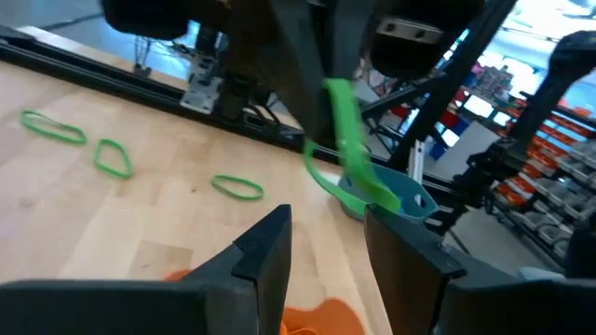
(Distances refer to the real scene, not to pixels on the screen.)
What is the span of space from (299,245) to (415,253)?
308mm

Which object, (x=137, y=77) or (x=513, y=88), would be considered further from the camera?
(x=513, y=88)

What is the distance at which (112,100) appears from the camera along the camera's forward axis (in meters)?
0.459

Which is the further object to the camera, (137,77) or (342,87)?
(137,77)

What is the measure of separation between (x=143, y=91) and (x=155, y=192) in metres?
0.239

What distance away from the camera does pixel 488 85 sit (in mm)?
3605

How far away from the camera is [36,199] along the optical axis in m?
0.271

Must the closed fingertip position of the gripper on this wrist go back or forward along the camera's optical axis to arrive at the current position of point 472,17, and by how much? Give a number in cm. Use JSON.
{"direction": "forward", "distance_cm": 5.1}

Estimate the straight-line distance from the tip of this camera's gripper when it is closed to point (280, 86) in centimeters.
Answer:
6.2

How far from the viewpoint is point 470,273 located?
60mm

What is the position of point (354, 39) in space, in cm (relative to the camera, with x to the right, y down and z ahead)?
(2.3, -5.6, 12.8)

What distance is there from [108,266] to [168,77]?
1.470ft

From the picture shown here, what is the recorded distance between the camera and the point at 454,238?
2.436 m

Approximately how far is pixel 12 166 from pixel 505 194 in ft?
12.924

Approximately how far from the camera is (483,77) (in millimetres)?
3649

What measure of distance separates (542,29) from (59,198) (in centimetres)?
489.8

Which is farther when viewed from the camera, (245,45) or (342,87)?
(245,45)

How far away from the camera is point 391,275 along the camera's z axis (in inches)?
3.22

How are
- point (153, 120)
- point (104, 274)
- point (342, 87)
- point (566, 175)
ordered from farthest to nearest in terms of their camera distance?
point (566, 175) > point (153, 120) > point (104, 274) > point (342, 87)

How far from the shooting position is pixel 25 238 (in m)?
0.240

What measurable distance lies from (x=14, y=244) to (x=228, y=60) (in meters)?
0.232

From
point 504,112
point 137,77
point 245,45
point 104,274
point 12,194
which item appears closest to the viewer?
point 245,45

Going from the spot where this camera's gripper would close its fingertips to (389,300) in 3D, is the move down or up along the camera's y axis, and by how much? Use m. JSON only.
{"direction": "down", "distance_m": 0.017}

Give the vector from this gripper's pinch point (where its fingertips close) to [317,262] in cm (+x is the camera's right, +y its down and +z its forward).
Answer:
(0.9, 9.0, 24.5)

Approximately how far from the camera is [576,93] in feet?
10.063

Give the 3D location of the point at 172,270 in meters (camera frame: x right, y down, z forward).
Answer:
(-0.115, 0.090, 0.270)

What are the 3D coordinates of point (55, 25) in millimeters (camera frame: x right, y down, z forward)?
(-2137, -1264, 2604)
